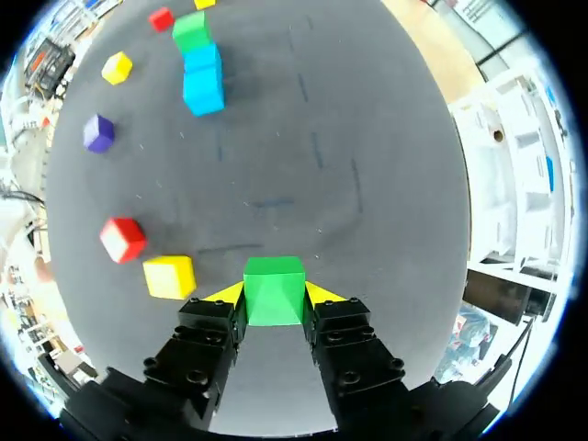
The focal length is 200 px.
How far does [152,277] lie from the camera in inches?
4.96

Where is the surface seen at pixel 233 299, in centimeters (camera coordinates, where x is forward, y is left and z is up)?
(7.8, 2.1, -3.8)

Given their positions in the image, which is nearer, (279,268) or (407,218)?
(279,268)

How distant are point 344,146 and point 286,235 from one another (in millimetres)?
92

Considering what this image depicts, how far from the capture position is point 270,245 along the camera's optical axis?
15.8 cm

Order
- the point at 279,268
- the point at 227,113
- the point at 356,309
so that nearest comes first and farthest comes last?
the point at 356,309 → the point at 279,268 → the point at 227,113

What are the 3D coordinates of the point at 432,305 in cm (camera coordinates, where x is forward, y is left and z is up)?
(16.3, -18.3, -11.1)

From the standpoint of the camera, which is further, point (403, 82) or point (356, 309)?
point (403, 82)

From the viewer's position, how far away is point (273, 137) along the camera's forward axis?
0.512 feet

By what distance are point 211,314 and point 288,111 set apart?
162mm

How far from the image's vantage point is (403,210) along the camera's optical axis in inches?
6.29

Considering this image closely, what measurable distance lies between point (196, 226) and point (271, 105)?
0.126 meters

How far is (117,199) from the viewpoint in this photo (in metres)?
0.153

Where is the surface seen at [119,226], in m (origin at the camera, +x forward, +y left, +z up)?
(0.128, 0.143, -0.011)

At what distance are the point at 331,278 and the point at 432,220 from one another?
126 mm

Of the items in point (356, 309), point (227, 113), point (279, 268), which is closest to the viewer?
point (356, 309)

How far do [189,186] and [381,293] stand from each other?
8.09 inches

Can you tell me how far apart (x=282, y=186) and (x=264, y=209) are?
0.94 inches

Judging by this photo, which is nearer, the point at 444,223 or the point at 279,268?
the point at 279,268

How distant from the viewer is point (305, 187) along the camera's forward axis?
15.8cm

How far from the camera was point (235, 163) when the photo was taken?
0.511ft

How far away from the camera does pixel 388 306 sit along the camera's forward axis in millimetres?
162

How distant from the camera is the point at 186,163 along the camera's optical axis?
0.155 m
